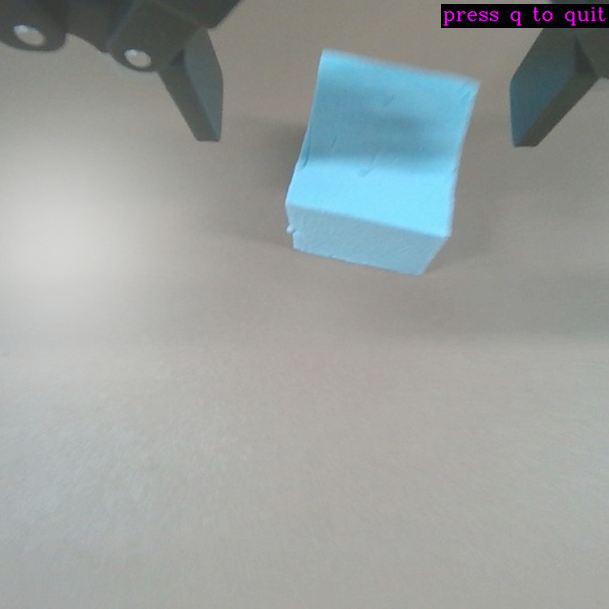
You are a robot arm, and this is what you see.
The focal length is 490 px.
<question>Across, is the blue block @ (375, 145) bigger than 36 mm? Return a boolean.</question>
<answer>True</answer>
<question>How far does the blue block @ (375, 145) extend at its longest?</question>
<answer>80 mm.</answer>
